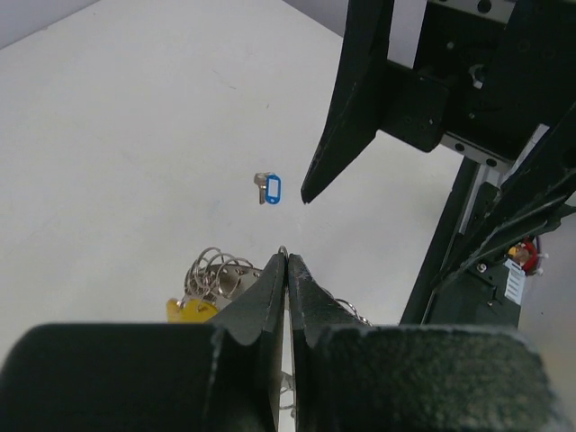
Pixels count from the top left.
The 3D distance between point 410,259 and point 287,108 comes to 324 millimetres.
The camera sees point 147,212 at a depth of 460 millimetres.
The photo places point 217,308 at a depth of 202 millimetres.
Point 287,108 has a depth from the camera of 610 millimetres.
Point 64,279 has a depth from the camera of 400 millimetres.
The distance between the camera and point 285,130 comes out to 585 millimetres.
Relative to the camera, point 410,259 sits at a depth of 534 millimetres.
